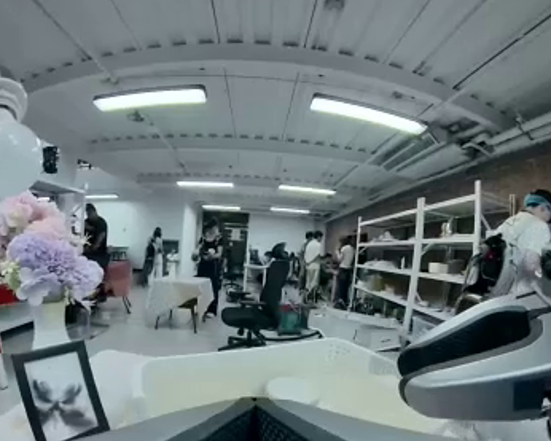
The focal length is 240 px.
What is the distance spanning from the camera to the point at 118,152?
151.31 inches

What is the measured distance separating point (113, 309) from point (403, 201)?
5182mm

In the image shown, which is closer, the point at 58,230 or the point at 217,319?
the point at 58,230

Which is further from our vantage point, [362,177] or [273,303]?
[362,177]

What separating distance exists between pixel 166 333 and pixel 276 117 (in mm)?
3082

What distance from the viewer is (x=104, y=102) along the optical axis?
2114 mm

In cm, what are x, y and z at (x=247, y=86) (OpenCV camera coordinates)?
(-27.7, -148.8, 261.7)

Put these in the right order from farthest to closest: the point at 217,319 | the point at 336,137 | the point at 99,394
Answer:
1. the point at 336,137
2. the point at 217,319
3. the point at 99,394

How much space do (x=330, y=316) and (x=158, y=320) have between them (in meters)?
2.325

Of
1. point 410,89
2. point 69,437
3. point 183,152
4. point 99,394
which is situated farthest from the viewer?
point 183,152

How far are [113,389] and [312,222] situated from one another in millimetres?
5134

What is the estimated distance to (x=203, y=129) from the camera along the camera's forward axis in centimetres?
360.5

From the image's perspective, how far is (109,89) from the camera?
93.89 inches

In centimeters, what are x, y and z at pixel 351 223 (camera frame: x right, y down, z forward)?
(162.0, 3.6, 518.4)

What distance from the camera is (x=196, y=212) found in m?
4.983

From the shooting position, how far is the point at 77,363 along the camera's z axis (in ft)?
0.791

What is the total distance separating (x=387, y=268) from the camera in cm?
360.7

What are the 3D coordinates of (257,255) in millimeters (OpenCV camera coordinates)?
(-371, 709, 4892)

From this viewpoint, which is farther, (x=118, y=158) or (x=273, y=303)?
(x=118, y=158)

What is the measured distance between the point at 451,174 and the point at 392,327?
2321mm

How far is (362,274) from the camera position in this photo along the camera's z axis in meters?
4.541

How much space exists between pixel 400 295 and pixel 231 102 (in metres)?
3.536

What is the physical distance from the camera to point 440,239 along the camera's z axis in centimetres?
257.2
